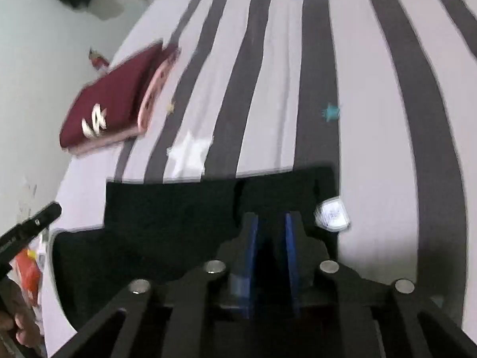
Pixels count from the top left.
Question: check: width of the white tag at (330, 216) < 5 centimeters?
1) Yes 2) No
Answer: 1)

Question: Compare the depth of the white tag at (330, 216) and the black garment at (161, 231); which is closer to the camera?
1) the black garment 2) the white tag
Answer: 2)

